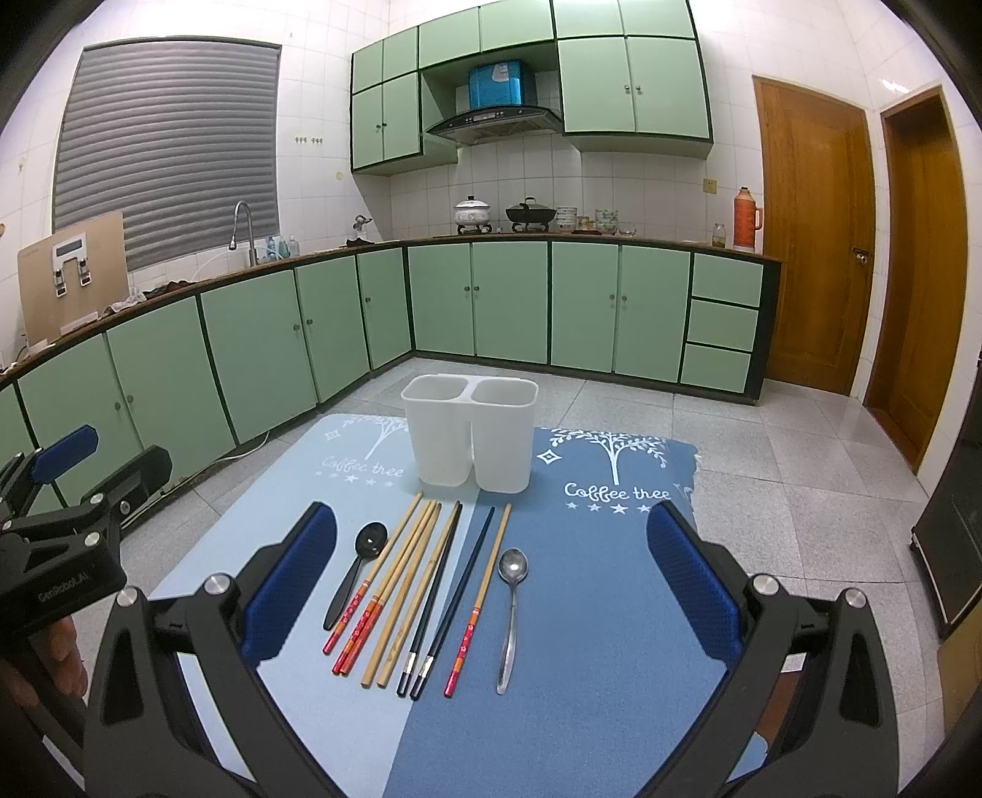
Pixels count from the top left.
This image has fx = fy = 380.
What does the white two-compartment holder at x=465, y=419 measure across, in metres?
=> Around 0.144 metres.
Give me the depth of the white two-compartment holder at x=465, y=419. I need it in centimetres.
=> Around 42.3 centimetres.
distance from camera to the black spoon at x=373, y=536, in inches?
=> Around 14.6 inches.
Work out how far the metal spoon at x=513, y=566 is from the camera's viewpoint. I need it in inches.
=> Around 13.5 inches.
